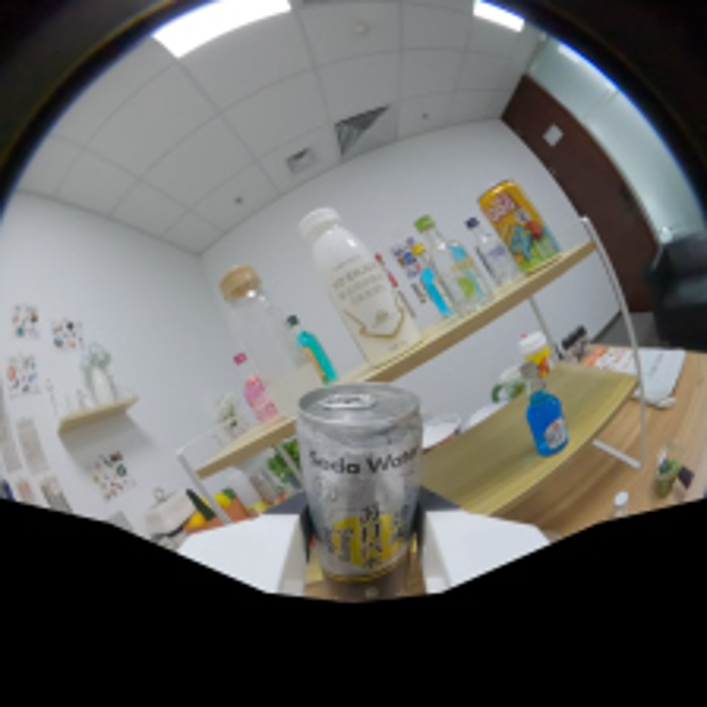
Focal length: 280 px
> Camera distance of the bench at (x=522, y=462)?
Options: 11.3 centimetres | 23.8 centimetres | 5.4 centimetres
23.8 centimetres
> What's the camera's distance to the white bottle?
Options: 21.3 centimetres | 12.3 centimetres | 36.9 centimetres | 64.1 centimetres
21.3 centimetres
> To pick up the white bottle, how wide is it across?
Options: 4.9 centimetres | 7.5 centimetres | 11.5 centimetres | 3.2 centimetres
4.9 centimetres
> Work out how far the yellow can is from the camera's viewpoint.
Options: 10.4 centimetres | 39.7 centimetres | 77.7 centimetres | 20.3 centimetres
20.3 centimetres
